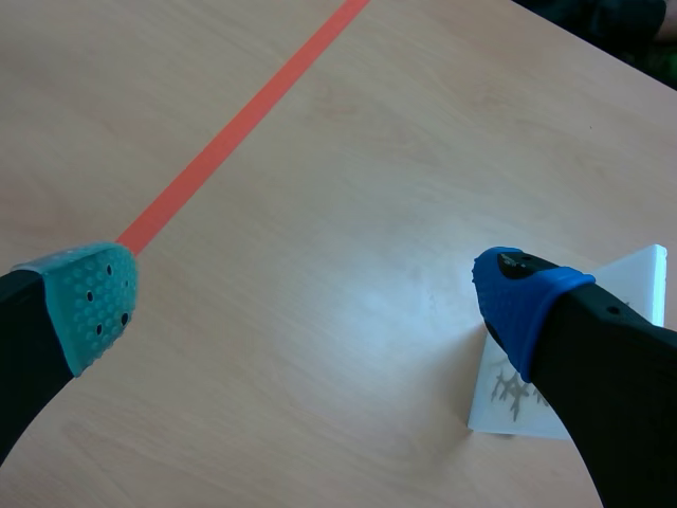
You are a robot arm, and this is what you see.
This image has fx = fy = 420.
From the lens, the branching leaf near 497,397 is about 27.4 centimetres away.
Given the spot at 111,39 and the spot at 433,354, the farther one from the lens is the spot at 111,39.
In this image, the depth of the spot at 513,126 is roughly 44.1 centimetres.
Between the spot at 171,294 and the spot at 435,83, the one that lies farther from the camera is the spot at 435,83.
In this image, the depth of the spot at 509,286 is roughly 9.5 centimetres.
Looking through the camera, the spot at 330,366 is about 30.4 centimetres away.
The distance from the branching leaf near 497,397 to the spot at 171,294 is 23.8 centimetres.
